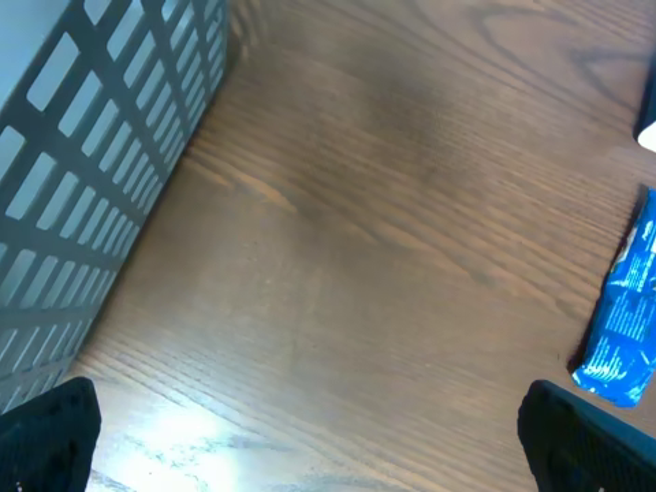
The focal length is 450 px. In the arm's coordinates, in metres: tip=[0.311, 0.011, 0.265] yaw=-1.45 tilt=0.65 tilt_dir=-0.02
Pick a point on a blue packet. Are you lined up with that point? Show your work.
Blue packet: at (640, 297)
Where the gripper would land, going straight down: (270, 351)
Gap right in the image ≈ 0.313 m
Gap up in the image ≈ 0.045 m
Image right, in the arm's axes = (cos(yaw), sin(yaw)) = (cos(-1.45), sin(-1.45)) = (0.121, -0.993)
Image up, in the arm's axes = (-sin(yaw), cos(yaw)) = (0.993, 0.121)
Move = gap right * image right + gap up * image up = 0.313 * (0.121, -0.993) + 0.045 * (0.993, 0.121) = (0.083, -0.305) m
Target = tip + move = (0.311, 0.011) + (0.083, -0.305) = (0.394, -0.294) m
Distance to move = sqrt(0.083^2 + (-0.305)^2) = 0.316 m
Lined up (within 0.02 m)? 0.316 >= 0.02, so no
